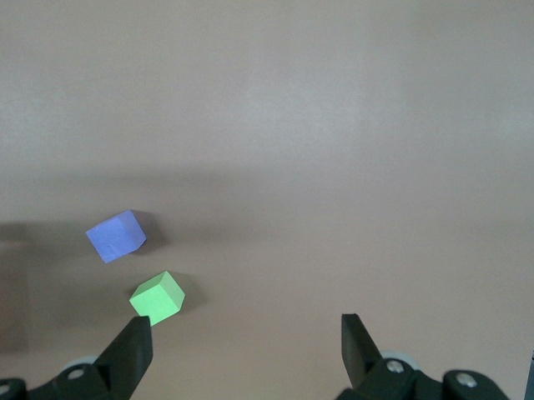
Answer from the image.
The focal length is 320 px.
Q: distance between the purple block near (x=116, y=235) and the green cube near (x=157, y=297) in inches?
roughly 4.8 inches

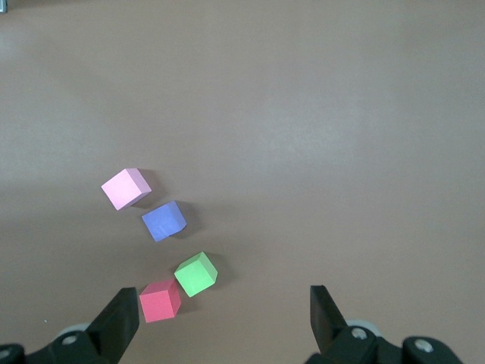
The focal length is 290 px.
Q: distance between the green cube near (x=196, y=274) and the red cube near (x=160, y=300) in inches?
roughly 3.7 inches

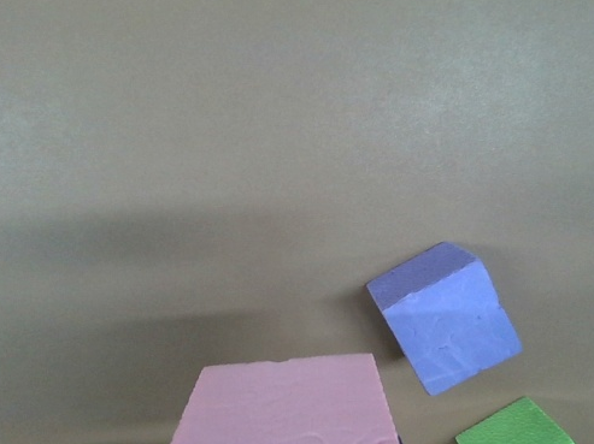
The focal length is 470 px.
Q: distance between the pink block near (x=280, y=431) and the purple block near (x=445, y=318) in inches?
roughly 5.7 inches

